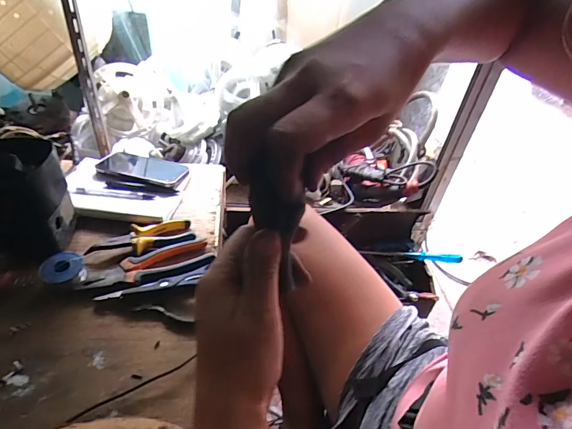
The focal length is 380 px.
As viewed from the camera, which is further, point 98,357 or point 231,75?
point 231,75

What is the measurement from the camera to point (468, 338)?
251mm

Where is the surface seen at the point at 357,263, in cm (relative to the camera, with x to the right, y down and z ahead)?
(10.8, 7.4, 57.0)

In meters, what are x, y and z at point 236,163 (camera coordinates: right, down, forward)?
(-0.026, -0.027, 0.198)

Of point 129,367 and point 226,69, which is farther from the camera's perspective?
point 226,69

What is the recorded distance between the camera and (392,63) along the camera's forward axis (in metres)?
0.21

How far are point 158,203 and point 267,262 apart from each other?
507 mm

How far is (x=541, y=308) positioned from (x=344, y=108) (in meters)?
0.16

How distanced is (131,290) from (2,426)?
0.617ft

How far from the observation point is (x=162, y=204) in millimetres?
678

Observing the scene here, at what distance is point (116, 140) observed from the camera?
88.3cm

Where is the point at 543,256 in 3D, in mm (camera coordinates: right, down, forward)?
(163, 26, 239)

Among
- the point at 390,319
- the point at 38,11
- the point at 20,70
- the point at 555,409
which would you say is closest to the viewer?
the point at 555,409

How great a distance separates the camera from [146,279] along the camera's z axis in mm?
530

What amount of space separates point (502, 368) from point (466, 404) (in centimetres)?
3.0

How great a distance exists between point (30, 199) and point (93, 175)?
215 millimetres

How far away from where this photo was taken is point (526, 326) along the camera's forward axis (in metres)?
0.22

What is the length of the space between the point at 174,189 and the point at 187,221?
3.50 inches

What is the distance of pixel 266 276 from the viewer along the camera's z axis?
0.22 metres

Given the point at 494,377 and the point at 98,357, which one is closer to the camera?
the point at 494,377

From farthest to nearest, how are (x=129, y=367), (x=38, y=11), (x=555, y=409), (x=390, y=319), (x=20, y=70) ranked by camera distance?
(x=20, y=70), (x=38, y=11), (x=390, y=319), (x=129, y=367), (x=555, y=409)

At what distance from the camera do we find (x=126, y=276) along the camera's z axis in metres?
0.53

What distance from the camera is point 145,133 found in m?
0.92
